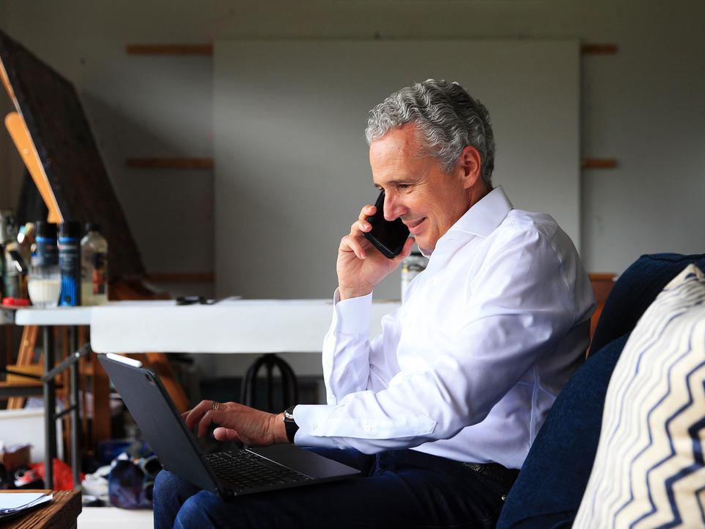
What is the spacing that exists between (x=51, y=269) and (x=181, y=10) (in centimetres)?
276

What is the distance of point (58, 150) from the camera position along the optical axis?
3.80 meters

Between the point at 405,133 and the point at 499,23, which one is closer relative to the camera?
the point at 405,133

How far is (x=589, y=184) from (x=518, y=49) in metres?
0.97

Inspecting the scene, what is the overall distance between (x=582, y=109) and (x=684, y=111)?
662 mm

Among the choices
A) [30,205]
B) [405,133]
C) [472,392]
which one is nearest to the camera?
[472,392]

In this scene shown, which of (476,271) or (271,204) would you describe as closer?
(476,271)

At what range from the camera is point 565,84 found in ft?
16.0

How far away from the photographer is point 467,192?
1544mm

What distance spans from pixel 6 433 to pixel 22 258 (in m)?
0.82

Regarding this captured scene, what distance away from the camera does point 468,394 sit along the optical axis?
122cm

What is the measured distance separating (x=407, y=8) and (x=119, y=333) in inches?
127

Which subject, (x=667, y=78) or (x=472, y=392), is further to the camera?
(x=667, y=78)

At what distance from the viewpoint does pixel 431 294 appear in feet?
4.83

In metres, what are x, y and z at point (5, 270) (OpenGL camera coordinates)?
(-1.28, -0.02, -2.92)

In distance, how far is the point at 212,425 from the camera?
1.50 metres

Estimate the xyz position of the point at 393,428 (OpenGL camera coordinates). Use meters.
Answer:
(0.07, -0.26, -1.25)

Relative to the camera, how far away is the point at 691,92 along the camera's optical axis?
196 inches

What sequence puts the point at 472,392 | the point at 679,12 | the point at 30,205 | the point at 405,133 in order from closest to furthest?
the point at 472,392, the point at 405,133, the point at 30,205, the point at 679,12

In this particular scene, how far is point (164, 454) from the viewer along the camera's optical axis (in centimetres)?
136

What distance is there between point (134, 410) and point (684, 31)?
4.70 metres

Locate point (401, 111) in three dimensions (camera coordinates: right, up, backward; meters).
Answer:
(0.09, 0.29, -1.49)

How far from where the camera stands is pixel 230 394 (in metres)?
4.77
